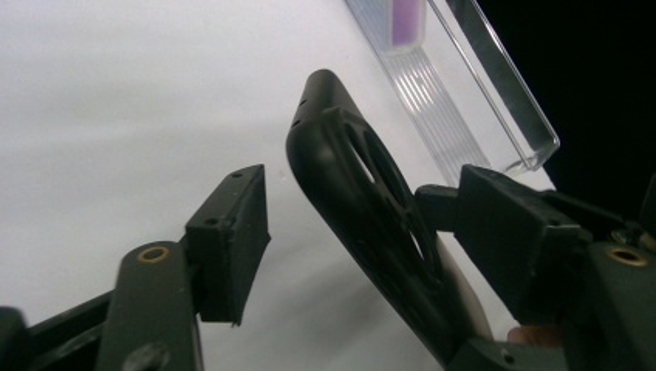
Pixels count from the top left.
Determine whether the spot at x=239, y=331 is located at a distance greater than 9 centimeters from the camera. Write 1 for yes and 0 for no.
Answer:
1
Give me the depth of the spot at x=195, y=70. Answer in centimetres.
Answer:
21.5 centimeters
The spot at x=195, y=70 and the spot at x=235, y=353: distance? Answer in centimetres.
Answer:
17.0 centimeters
What's the depth to the spot at x=158, y=190? Answer in centimetres.
Answer:
17.6 centimeters
Find out if the spot at x=317, y=45 is farther than 60 centimeters from the camera
Write 1 for yes and 0 for no.
Answer:
0
